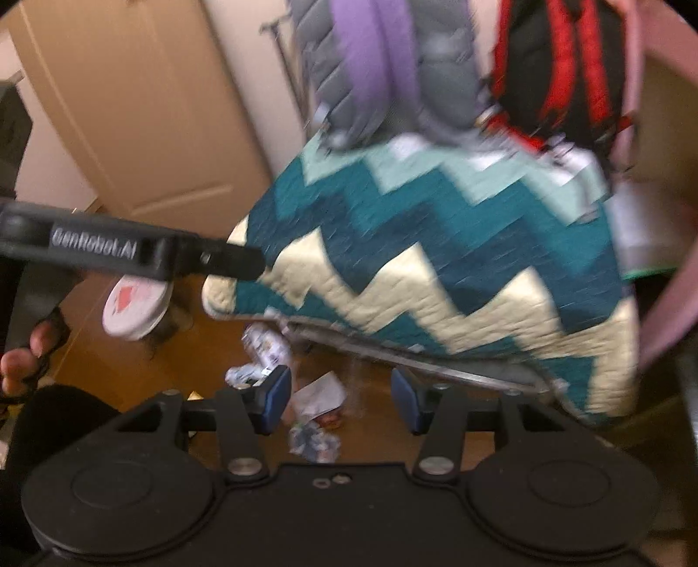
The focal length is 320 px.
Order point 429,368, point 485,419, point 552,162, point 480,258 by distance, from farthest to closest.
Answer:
point 429,368
point 552,162
point 480,258
point 485,419

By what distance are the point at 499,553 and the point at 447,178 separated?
0.532 meters

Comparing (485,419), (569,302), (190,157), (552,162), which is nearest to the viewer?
(485,419)

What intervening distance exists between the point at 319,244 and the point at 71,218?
37.8 centimetres

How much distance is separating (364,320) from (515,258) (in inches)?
9.52

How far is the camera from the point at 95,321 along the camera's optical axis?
1.096 m

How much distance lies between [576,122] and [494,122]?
166mm

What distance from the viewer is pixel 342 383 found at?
0.732m

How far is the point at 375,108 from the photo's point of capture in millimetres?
495

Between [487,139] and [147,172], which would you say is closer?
[487,139]

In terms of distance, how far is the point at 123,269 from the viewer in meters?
0.100

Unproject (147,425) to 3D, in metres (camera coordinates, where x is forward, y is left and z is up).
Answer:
(0.071, 0.053, -0.036)

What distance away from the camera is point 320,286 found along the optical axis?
18.45 inches

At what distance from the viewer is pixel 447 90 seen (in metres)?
0.459

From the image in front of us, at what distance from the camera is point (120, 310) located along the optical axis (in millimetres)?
817

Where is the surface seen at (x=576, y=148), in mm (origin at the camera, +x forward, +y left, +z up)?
(457, -447, 282)

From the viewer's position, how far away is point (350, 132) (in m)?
0.564

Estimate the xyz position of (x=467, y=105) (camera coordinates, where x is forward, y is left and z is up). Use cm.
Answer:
(48.2, -22.0, 34.0)

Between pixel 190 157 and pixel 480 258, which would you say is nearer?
pixel 480 258

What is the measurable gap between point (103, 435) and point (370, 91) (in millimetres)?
553

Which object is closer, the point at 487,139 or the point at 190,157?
the point at 487,139

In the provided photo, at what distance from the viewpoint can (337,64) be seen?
0.476 m

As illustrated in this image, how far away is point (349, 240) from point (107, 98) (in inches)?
37.94
